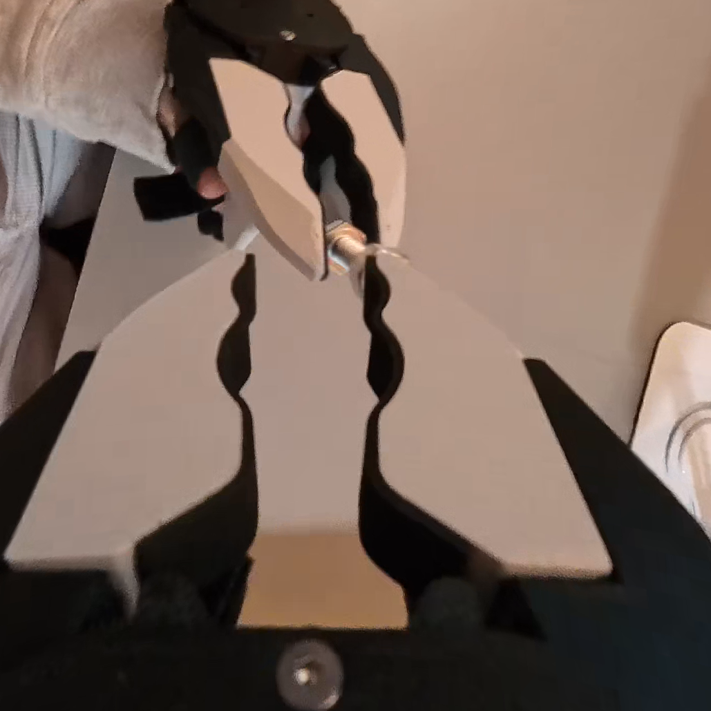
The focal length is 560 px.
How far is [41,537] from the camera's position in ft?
0.215

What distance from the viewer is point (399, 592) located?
1.520 ft

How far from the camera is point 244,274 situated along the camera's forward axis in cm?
11.5

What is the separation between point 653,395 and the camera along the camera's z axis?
53.3 centimetres

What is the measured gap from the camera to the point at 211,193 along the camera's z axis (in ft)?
0.672

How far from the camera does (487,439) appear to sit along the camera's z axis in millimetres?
84

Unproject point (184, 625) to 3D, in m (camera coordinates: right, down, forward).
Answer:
(-0.018, 0.027, 0.059)

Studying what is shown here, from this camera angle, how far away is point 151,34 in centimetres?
25.0

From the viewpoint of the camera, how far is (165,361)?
91 millimetres

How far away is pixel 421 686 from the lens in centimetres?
5.4
